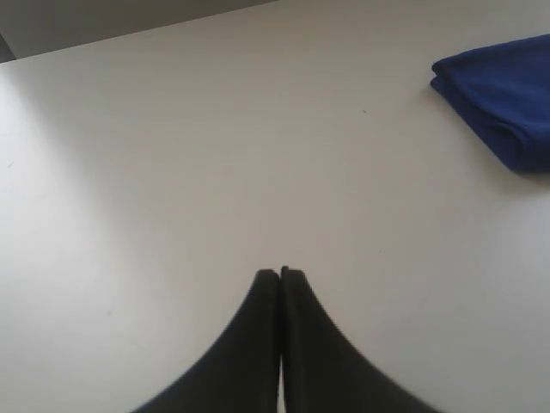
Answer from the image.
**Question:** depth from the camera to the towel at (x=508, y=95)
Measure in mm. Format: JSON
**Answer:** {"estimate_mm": 360}

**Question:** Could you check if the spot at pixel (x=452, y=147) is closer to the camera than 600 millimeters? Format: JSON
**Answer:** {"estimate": true}

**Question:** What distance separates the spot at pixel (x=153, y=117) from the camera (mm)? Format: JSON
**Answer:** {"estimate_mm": 472}

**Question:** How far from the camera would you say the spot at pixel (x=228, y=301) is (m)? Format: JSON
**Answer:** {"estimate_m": 0.272}

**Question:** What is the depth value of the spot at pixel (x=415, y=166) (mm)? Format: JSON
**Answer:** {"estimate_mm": 342}

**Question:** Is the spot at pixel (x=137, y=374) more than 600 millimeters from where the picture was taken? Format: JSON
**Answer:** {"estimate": false}

